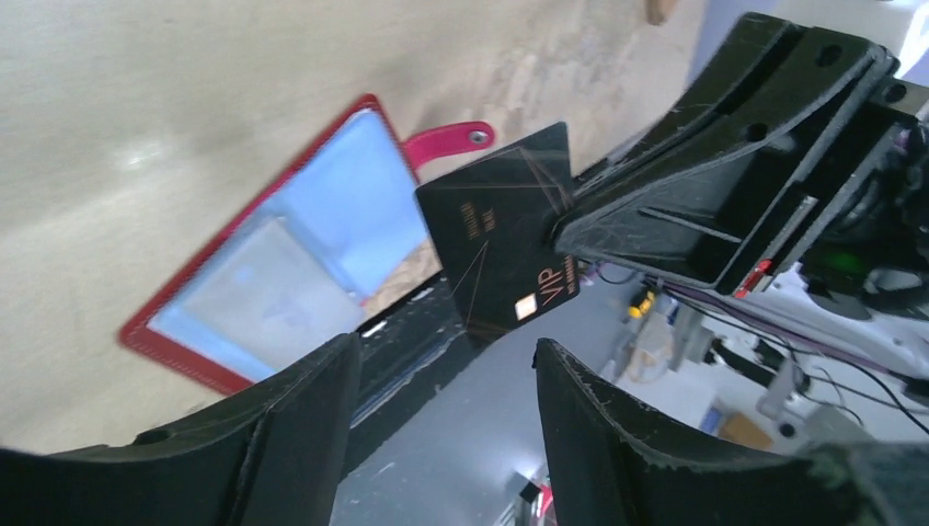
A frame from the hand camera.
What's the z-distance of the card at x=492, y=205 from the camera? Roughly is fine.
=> 16 centimeters
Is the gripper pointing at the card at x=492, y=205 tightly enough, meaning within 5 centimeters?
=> yes
